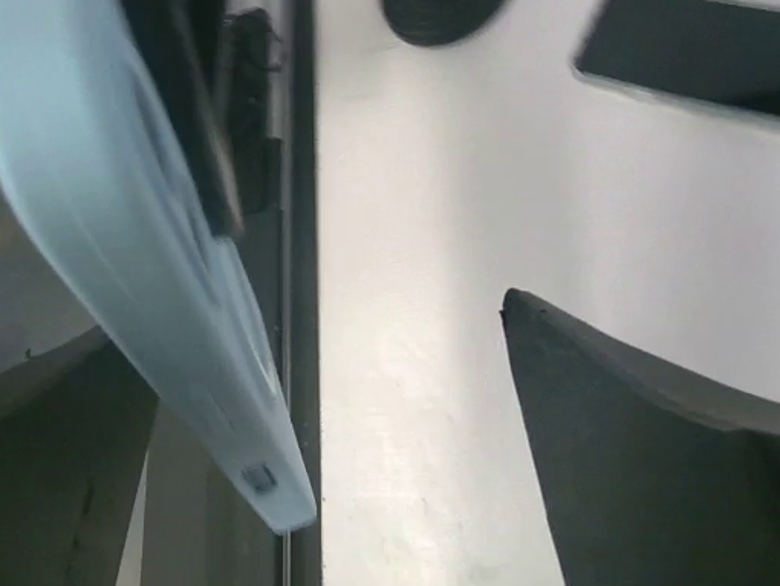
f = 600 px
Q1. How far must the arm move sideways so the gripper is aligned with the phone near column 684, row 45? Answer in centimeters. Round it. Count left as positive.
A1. -22

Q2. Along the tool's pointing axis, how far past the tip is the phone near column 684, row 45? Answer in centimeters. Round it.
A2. 26

